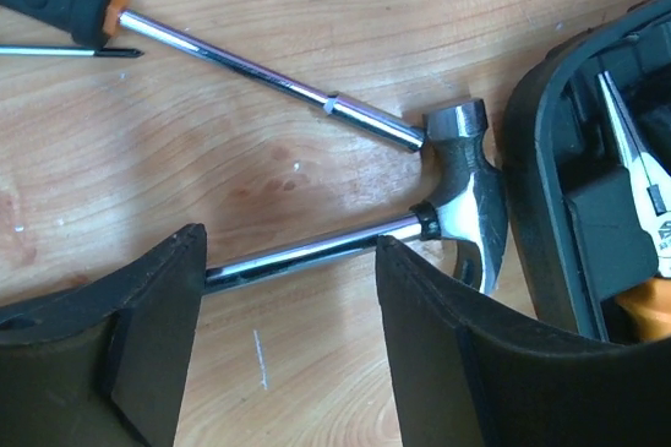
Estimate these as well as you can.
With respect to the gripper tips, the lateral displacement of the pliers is 0.120 meters to the right.
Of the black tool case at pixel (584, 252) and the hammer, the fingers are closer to the hammer.
